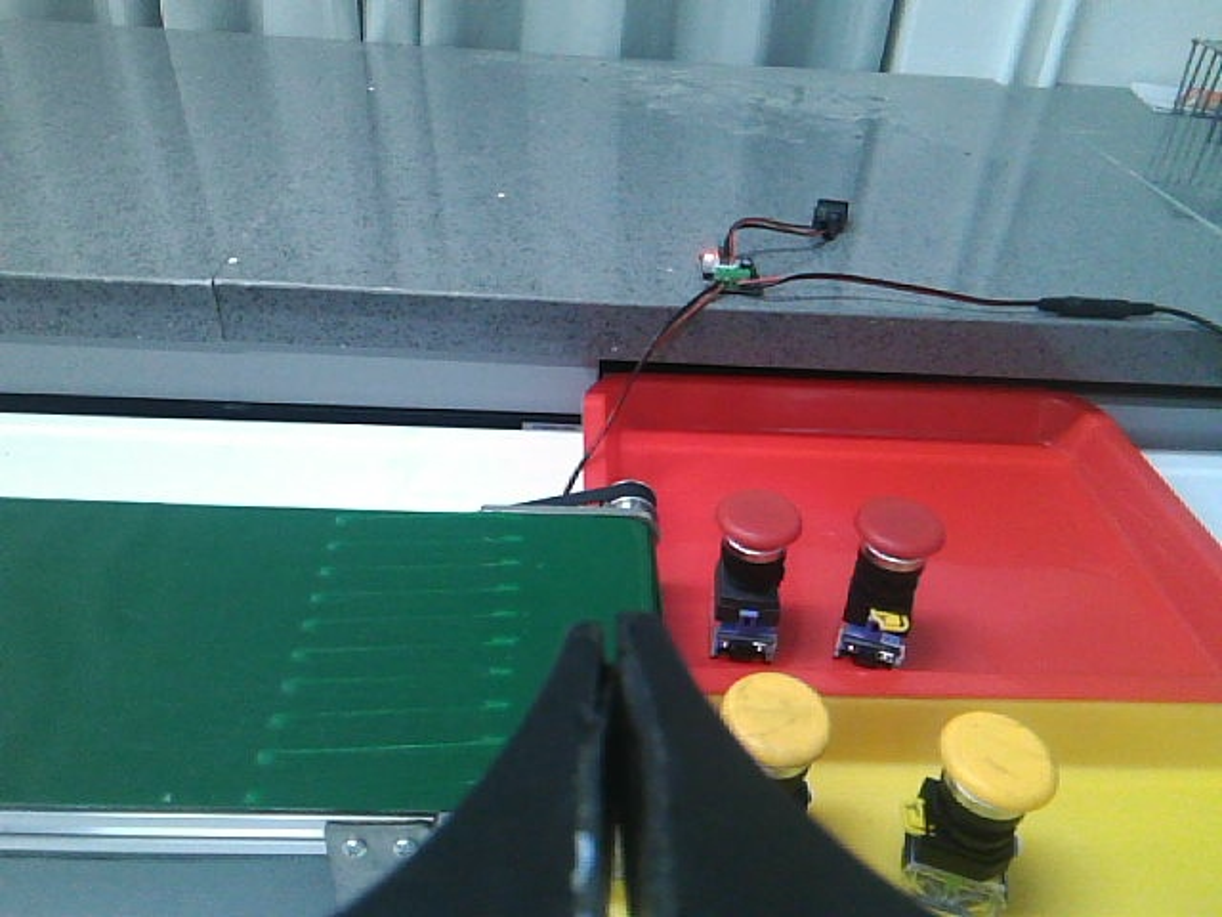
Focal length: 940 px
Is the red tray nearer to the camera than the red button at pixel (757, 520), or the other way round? red button
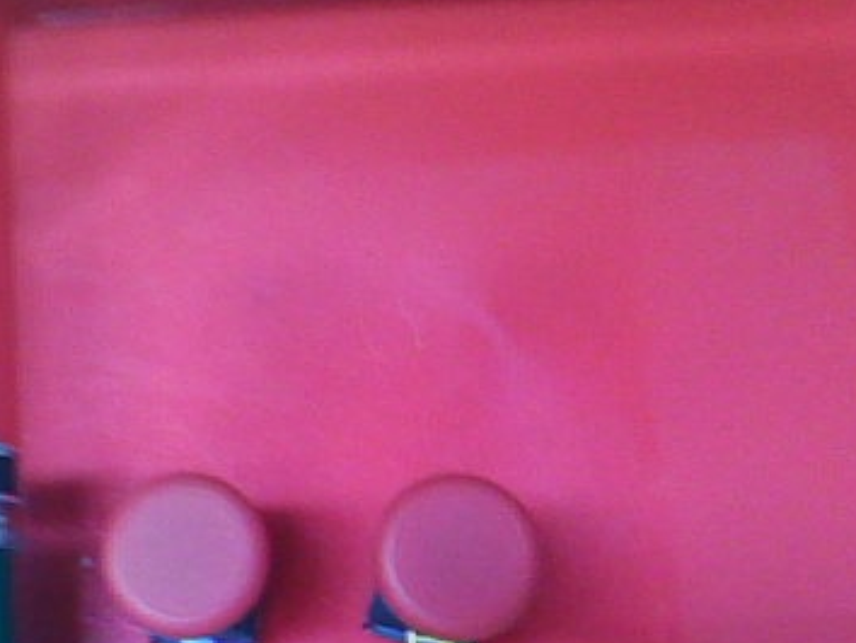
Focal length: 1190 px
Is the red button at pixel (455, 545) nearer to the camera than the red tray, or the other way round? red button
